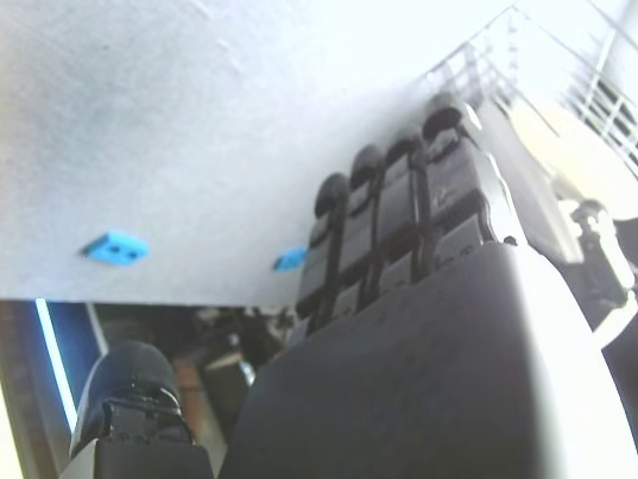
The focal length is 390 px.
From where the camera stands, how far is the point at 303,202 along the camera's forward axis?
1.360 ft

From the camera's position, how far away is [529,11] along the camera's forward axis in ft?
1.035

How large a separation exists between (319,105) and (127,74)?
0.133 m

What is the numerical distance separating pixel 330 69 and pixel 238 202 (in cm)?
14.4

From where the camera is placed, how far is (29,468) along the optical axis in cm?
42.9

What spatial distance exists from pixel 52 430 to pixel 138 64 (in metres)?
0.473

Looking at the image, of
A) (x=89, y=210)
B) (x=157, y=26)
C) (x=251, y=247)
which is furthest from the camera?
(x=251, y=247)

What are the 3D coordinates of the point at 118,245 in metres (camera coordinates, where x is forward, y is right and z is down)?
(0.317, -0.159, 0.005)

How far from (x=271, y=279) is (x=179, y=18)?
403 millimetres

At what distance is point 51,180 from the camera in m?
0.243

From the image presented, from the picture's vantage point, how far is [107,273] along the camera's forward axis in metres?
0.354

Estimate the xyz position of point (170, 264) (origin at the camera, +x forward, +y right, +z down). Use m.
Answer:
(0.393, -0.146, 0.025)

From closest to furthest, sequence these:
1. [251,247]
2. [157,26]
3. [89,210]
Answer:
[157,26], [89,210], [251,247]

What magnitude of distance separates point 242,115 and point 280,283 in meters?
0.357

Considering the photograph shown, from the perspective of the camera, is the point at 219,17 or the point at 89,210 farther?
the point at 89,210

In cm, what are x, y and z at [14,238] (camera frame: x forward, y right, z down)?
(26.7, -20.2, -0.1)

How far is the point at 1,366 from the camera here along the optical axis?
47.9 cm

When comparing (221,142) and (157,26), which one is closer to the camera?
(157,26)

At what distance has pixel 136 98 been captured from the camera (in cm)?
22.3

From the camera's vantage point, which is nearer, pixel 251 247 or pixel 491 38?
pixel 491 38

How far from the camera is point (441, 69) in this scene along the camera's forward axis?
0.328m

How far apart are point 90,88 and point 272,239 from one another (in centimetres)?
26.9

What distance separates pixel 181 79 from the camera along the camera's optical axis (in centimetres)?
22.6
